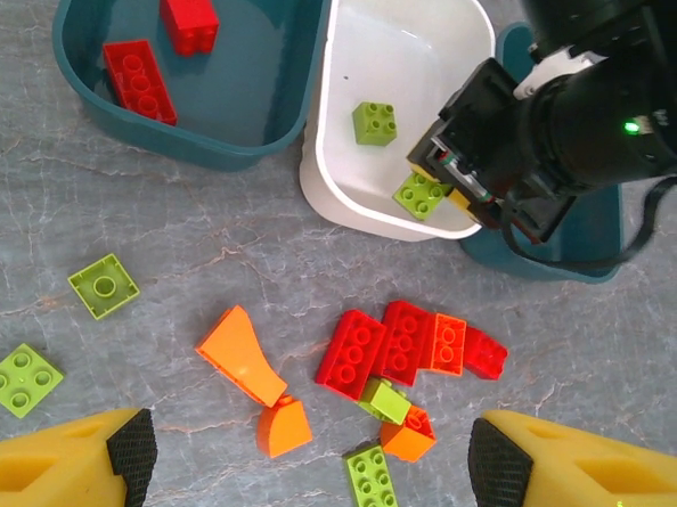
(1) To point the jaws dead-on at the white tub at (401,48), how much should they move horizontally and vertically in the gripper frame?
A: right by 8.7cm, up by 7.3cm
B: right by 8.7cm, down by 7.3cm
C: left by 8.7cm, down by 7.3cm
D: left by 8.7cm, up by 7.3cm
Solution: A
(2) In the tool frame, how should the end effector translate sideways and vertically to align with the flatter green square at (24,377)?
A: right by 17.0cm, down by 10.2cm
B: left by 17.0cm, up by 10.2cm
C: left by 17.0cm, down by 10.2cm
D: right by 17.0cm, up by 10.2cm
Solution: C
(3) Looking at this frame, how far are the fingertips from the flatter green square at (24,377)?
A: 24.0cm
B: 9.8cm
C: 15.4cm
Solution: A
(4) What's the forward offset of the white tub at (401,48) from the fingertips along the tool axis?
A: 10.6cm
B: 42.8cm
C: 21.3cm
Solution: B
